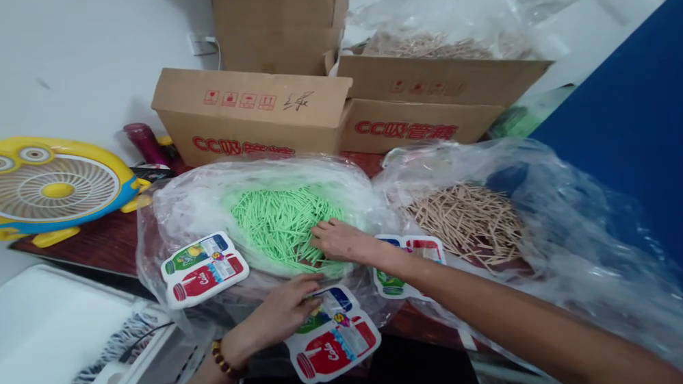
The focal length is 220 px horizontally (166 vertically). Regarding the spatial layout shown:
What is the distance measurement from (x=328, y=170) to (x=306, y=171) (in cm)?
4.8

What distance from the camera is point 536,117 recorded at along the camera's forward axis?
668mm

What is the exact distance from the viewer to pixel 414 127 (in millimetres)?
726

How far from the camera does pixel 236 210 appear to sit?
1.534 ft

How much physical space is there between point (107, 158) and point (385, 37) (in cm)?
83.0

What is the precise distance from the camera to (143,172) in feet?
1.796

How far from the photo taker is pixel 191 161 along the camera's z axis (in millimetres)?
598

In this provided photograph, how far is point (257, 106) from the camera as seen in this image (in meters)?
0.428

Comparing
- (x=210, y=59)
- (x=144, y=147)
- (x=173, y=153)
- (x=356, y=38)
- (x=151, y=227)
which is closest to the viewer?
(x=151, y=227)

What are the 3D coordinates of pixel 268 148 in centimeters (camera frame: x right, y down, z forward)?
(-18.0, -14.2, 50.1)

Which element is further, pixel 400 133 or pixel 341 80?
pixel 400 133

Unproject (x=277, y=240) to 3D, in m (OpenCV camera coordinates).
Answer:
(-0.133, 0.134, 0.447)

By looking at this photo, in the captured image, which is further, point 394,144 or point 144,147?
point 394,144

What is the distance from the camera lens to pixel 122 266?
0.375 m

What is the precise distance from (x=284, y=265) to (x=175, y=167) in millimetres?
609

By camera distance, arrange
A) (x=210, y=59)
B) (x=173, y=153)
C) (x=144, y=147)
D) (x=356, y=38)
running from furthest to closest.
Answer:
(x=356, y=38) > (x=210, y=59) > (x=173, y=153) > (x=144, y=147)

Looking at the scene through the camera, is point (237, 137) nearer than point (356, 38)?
Yes

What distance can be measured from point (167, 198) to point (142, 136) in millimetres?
334

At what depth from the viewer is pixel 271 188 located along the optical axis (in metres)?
0.395

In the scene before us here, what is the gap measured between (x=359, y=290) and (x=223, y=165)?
1.353 feet

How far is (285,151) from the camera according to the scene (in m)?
0.502

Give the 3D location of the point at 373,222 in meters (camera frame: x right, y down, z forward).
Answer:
(0.056, 0.076, 0.448)

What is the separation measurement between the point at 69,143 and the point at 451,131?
97.3 cm
